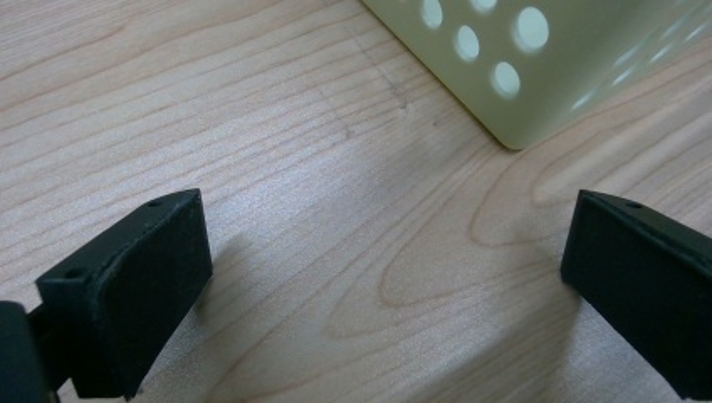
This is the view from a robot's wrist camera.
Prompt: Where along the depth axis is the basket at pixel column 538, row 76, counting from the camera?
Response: Approximately 4.7 inches.

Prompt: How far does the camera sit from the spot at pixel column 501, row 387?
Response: Approximately 4.6 inches.

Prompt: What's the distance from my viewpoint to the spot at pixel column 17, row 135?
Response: Approximately 5.5 inches.

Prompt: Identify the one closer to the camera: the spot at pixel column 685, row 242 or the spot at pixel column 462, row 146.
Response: The spot at pixel column 685, row 242.

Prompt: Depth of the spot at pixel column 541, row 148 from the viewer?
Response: Approximately 6.0 inches.

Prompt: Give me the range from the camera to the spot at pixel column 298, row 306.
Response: Approximately 4.8 inches.

